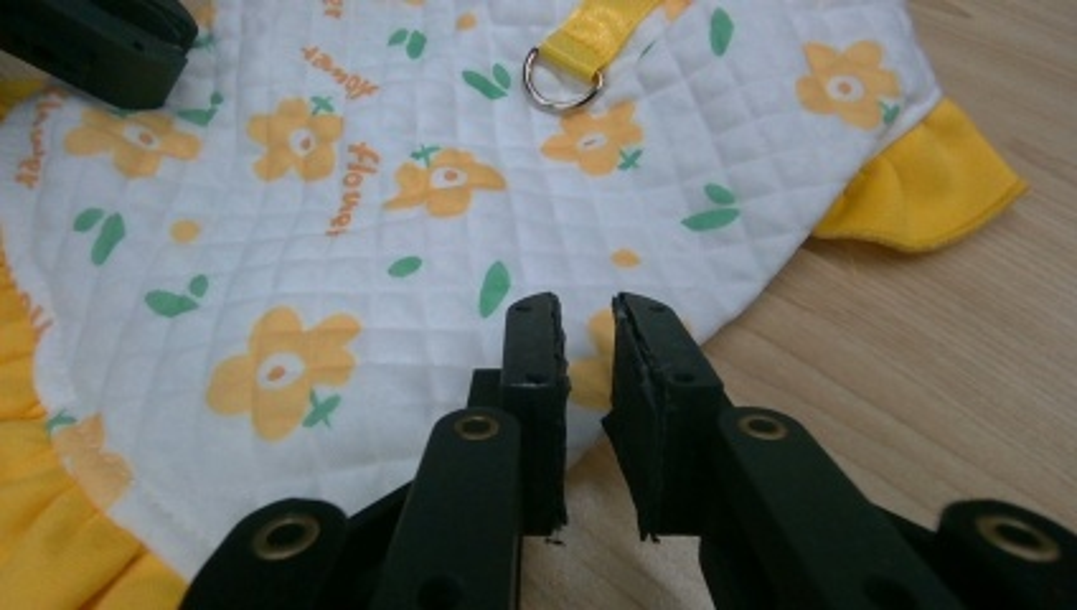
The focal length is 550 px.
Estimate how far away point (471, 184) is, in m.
0.141
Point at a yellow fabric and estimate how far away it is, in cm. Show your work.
Pixel: (925, 194)
Edge pixels: (877, 159), (947, 242)
Apparent size = sqrt((947 - 877)^2 + (242 - 159)^2) = 109 px
Actual size ≈ 2.7 cm
Distance from the camera = focal length * actual size / apparent size = 550 * 2.7 / 109 = 13.6 cm
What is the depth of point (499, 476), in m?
0.060
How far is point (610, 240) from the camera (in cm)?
13.6
